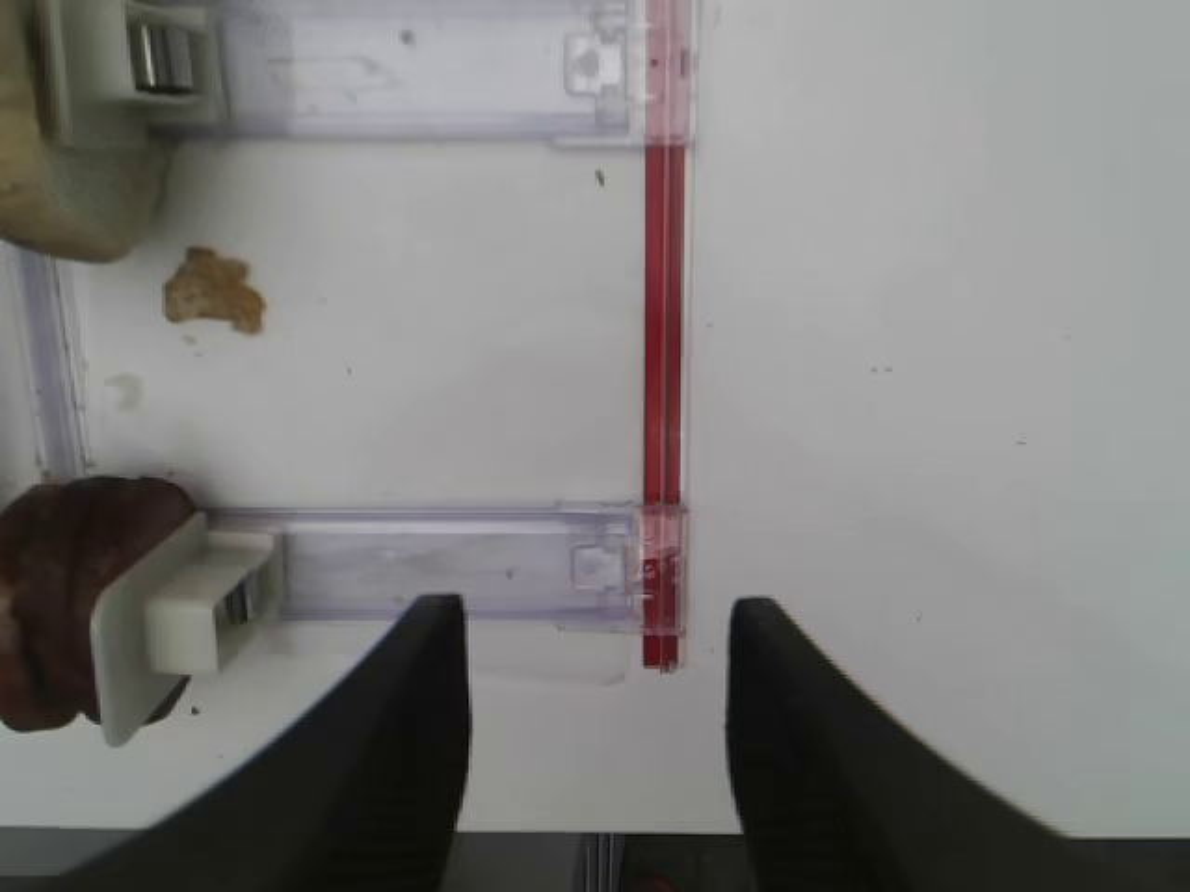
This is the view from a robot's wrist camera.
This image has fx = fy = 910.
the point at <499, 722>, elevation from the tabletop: 0.000 meters
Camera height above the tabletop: 0.239 meters
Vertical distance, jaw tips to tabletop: 0.131 meters
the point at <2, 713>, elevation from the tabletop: 0.058 meters
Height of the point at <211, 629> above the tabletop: 0.045 meters
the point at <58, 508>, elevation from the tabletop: 0.041 meters
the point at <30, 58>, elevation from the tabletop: 0.066 meters
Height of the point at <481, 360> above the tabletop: 0.000 meters
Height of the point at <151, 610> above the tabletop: 0.046 meters
